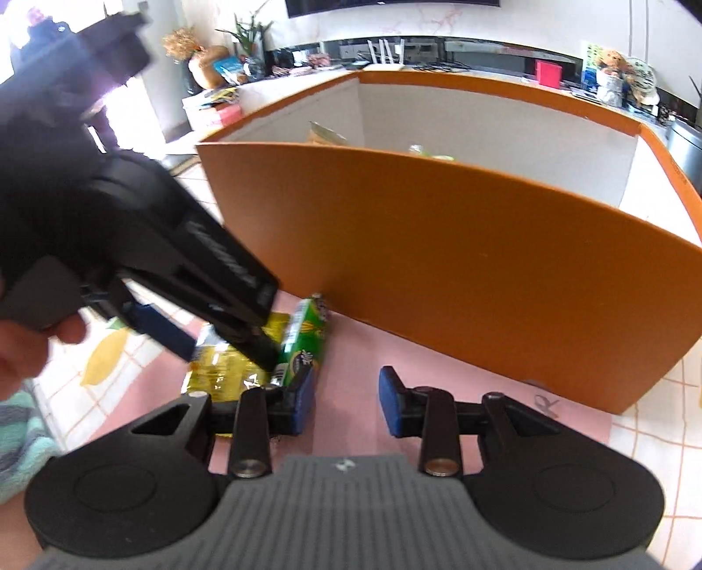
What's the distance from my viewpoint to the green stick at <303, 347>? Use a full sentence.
Relative to the camera, the green stick at <303, 347> sits at a depth of 17.1 centimetres.

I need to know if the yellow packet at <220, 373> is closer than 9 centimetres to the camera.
no

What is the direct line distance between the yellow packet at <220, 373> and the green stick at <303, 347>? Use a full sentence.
The 3D distance between the yellow packet at <220, 373> and the green stick at <303, 347> comes to 4.6 centimetres.

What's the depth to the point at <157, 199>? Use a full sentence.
In camera coordinates, the point at <157, 199> has a depth of 7.9 centimetres.

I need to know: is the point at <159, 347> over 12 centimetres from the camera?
yes

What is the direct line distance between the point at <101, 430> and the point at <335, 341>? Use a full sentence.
The Euclidean distance from the point at <101, 430> to the point at <335, 341> measures 18.0 centimetres.

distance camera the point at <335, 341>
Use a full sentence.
The camera sees the point at <335, 341> at a depth of 19.9 centimetres.

